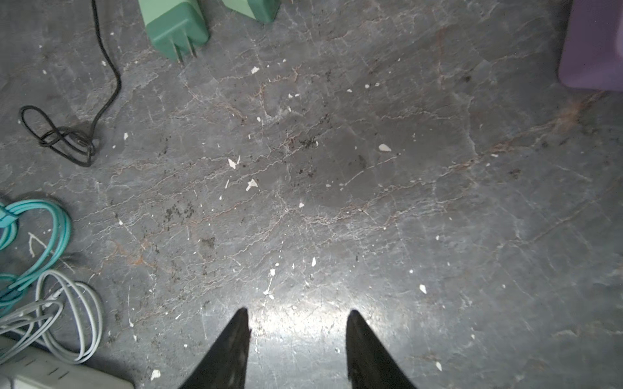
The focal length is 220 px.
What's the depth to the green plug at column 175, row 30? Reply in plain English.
Estimated at 169 mm.
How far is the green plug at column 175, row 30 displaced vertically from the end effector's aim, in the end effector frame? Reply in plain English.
Target offset 118 mm up.
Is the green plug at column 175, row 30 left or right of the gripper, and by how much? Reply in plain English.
Roughly 93 mm left.
